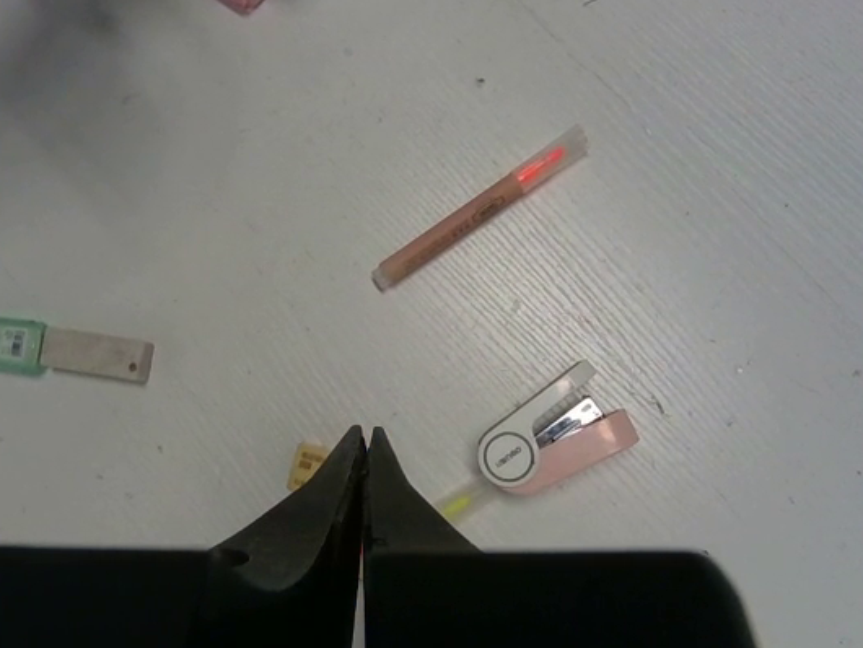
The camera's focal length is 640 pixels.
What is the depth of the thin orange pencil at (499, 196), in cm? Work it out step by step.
True size ~ 12.1 cm
Edges: (374, 284), (585, 137)
Apparent size = sqrt((585 - 374)**2 + (284 - 137)**2) = 257 px
Depth = focal length * true size / apparent size = 640 * 12.1 / 257 = 30.1 cm
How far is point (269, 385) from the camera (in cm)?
31.3
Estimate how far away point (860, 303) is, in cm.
28.0
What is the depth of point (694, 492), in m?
0.28
